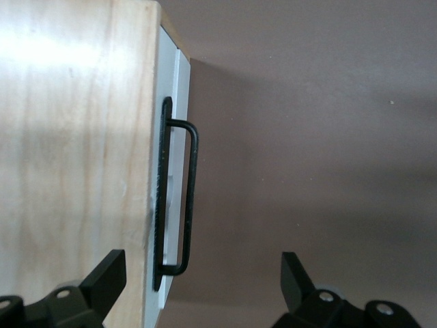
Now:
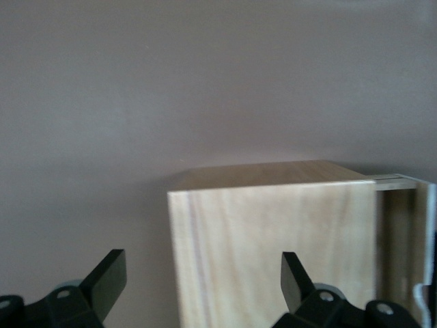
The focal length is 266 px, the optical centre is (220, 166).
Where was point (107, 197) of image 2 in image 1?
out of view
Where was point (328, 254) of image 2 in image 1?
[76, 125]
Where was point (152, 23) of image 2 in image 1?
out of view
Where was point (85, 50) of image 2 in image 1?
out of view
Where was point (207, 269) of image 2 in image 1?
out of view
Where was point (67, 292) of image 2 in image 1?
on the gripper
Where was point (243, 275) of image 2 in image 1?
out of view
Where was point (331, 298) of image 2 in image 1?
on the gripper
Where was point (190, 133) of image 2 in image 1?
out of view
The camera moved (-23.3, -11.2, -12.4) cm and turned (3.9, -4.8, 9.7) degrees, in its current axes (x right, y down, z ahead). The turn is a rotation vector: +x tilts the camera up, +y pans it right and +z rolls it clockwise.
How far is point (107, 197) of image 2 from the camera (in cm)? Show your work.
Match in image 1: out of view, so can't triangulate
Depth ≈ 56.9 cm
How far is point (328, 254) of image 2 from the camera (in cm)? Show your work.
Match in image 1: (76, 125)
Lens distortion: small
With the camera's turn undone = (76, 125) rotated by (-3.9, 4.8, -9.7) degrees = (101, 166)
Disparity in x = 101 - 328 = -227 px
Pixels from centre = 101 - 220 = -119 px
Depth = (focal length · move right - pixels from centre · move ahead) / disparity = (266 · (-23.3) - (-119) · (-12.4)) / (-227) = (-6197.8 - 1475.6) / (-227) = -7673.4 / (-227) = 33.8 cm
